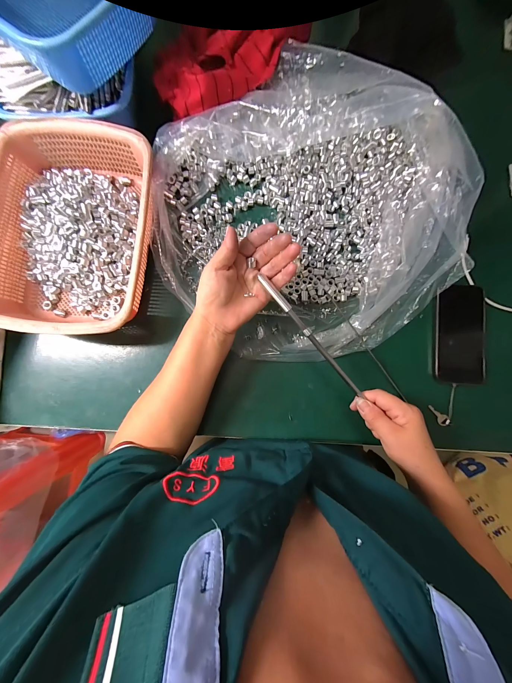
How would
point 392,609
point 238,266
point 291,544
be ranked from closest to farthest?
point 392,609, point 291,544, point 238,266

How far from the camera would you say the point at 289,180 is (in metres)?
0.416

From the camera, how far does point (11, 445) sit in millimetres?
822

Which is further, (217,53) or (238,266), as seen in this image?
(217,53)

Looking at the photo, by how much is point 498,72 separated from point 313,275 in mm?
573

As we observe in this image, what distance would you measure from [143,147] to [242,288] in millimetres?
241

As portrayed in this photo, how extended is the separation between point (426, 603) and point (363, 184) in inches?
19.16

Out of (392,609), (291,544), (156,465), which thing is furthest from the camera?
(156,465)

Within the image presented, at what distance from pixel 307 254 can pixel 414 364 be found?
1.086 ft

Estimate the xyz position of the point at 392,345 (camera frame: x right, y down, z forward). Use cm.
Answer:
(29.6, 0.8, 54.0)

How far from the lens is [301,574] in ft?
0.517

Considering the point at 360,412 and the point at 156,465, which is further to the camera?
the point at 360,412

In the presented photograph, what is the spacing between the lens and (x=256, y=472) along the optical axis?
0.231 meters

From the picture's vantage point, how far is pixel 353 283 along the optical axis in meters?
0.398

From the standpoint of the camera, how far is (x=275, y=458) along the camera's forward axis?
0.803 ft

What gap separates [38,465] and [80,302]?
0.750 metres

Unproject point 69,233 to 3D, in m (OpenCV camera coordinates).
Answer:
(-0.264, -0.152, 0.351)

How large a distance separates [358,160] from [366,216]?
87mm

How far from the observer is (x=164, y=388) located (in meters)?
0.312

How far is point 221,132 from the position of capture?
1.287 feet

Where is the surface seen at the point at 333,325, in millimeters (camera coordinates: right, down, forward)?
(124, -26, 397)

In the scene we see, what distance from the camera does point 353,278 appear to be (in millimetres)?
399

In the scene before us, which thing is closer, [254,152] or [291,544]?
[291,544]
